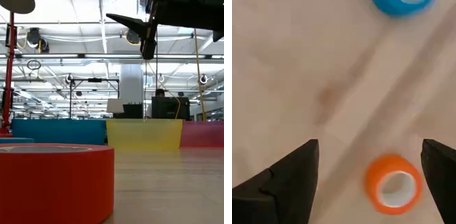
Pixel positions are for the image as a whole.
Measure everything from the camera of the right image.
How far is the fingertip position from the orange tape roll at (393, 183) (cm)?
16.3 cm
